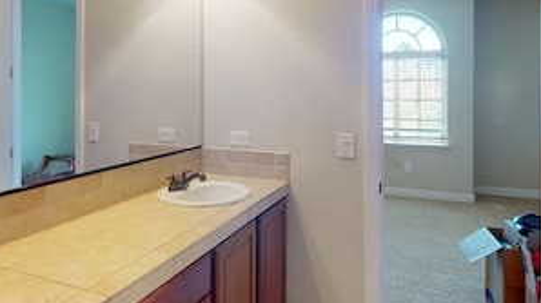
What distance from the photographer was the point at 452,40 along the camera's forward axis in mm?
5441

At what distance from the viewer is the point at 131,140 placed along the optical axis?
1.99 meters

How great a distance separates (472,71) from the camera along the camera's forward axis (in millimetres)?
5510

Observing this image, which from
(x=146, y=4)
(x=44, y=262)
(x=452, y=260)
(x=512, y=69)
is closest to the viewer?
(x=44, y=262)

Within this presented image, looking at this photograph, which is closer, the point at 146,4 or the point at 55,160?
the point at 55,160

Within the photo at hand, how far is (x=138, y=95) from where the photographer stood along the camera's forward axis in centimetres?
204

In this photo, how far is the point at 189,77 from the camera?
2302mm

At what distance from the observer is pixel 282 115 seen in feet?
7.42

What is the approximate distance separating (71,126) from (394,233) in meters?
3.47

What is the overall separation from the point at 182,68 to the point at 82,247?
1.25 metres

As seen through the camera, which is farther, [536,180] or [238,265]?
[536,180]

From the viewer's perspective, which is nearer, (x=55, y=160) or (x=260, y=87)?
(x=55, y=160)

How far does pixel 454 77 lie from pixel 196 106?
13.7ft

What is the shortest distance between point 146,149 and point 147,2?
79cm

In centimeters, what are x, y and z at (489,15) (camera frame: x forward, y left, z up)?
(570, -279, 182)

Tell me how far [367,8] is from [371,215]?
1006 millimetres

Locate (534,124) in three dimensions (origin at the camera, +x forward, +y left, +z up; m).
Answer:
(5.73, -3.22, 0.40)

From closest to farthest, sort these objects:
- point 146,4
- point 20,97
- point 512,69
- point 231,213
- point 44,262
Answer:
point 44,262 < point 20,97 < point 231,213 < point 146,4 < point 512,69

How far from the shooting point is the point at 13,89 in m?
1.35

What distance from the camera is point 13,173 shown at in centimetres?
133

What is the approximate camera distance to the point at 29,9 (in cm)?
140

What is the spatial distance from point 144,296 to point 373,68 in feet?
4.87

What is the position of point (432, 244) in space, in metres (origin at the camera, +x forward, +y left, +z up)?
(4.09, -1.38, -0.77)
